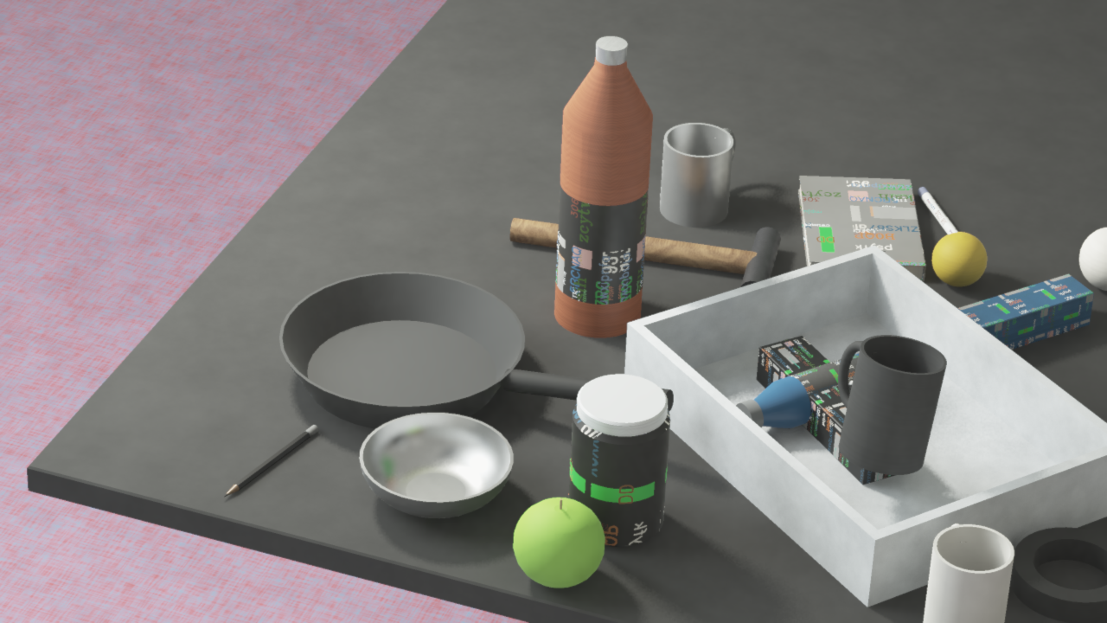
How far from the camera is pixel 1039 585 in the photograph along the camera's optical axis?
2826 millimetres

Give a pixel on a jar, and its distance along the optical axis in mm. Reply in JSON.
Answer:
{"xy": [621, 456], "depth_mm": 2829}

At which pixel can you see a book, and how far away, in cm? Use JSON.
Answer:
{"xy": [860, 219], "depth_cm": 336.0}

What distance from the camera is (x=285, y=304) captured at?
3.214 m

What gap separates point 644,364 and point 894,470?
290 mm

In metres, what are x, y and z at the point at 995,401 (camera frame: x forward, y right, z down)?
(3.082, 0.430, 0.088)

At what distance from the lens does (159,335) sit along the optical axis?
124.29 inches

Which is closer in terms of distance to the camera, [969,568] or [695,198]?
[969,568]

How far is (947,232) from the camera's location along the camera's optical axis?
11.059 feet

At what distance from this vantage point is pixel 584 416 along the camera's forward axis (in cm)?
283.3

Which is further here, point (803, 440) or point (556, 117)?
point (556, 117)

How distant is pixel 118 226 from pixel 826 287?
1.918 m

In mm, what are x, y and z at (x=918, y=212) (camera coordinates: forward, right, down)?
(3414, 395, -107)

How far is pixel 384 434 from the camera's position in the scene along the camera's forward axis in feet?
9.732

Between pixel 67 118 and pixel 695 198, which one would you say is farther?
pixel 67 118

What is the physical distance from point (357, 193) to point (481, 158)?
0.510 ft

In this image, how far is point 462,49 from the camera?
3.687m

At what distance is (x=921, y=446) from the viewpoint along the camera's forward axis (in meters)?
2.910

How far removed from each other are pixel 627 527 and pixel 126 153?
2334mm
